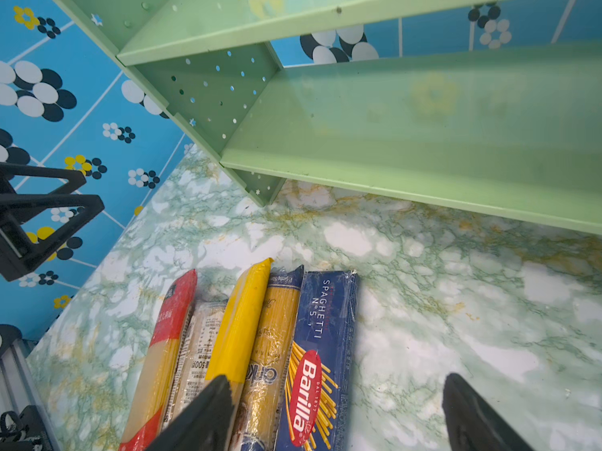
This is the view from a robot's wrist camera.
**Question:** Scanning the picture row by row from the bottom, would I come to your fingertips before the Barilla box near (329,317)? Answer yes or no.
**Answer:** Yes.

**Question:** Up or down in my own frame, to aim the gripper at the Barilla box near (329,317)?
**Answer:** It's down in the gripper's frame.

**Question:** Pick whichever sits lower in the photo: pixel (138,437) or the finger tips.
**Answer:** In the photo, pixel (138,437) appears lower than the finger tips.

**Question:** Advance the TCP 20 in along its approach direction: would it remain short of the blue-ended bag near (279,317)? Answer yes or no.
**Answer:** No.

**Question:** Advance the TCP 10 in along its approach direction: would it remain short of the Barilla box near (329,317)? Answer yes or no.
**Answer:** No.

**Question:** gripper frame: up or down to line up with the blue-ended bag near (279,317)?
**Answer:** It's down in the gripper's frame.

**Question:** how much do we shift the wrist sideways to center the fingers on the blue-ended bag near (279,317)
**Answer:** My estimate is 7.1 cm left.

